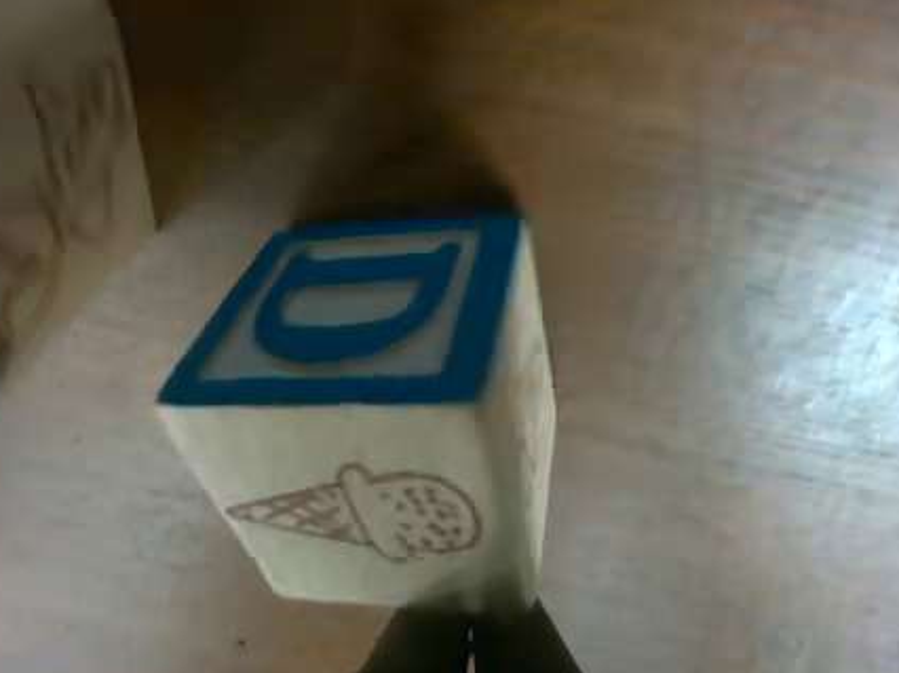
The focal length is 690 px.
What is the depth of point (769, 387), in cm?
8.2
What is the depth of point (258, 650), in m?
0.159
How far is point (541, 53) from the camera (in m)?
0.063
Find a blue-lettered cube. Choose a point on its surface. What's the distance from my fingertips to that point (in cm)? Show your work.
Where the fingertips would meet: pixel (467, 578), depth ≈ 9.5 cm
Blue-lettered cube: pixel (359, 393), depth ≈ 5.4 cm
Ahead = object depth − fingertip depth = 5.4 − 9.5 = -4.1 cm
Right of the fingertips ≈ -0.8 cm
Down from the fingertips ≈ -3.0 cm
Straight-line distance = √(ahead² + right² + down²) = √((-4.1)² + (-0.8)² + (-3.0)²) = 5.1 cm
